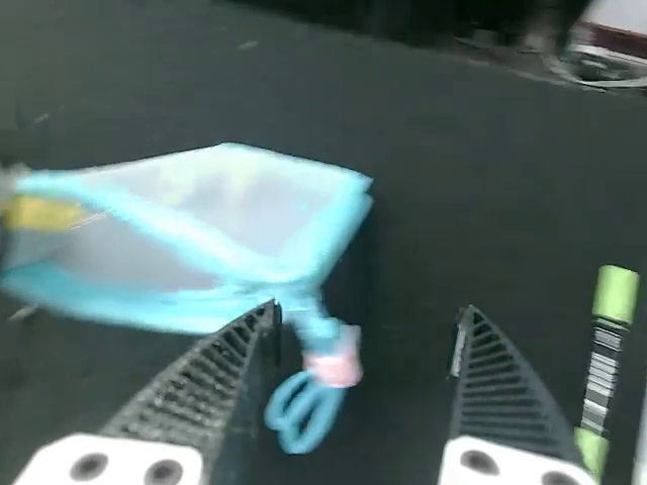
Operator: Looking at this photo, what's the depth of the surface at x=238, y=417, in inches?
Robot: 3.6 in
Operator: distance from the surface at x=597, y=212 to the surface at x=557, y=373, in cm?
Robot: 12.3 cm
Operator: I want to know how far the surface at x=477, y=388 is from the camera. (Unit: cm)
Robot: 9.6 cm
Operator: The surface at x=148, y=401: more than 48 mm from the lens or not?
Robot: Yes
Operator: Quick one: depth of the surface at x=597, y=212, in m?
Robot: 0.321 m
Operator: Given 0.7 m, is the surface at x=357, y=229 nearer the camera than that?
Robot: Yes
